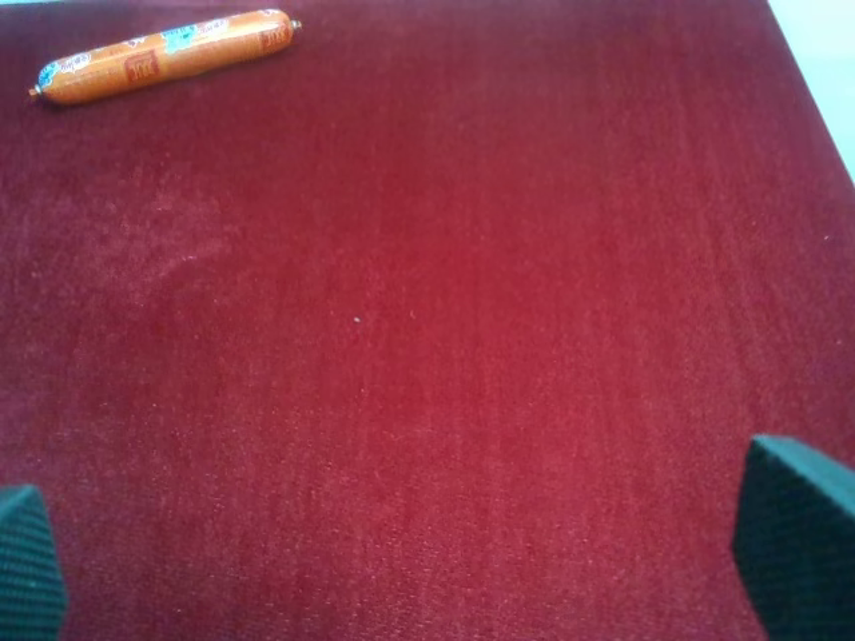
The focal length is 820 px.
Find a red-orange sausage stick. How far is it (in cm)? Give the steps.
Location: (182, 52)
Opposite edges: (29, 90), (299, 22)
Size in pixels = sqrt((299 - 29)^2 + (90 - 22)^2) = 278 px
Actual size: about 18.1 cm
Distance from the camera = focal length * actual size / size in pixels = 820 * 18.1 / 278 = 53.4 cm
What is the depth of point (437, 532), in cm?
37.9
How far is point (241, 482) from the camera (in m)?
0.39
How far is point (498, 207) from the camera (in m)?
0.50
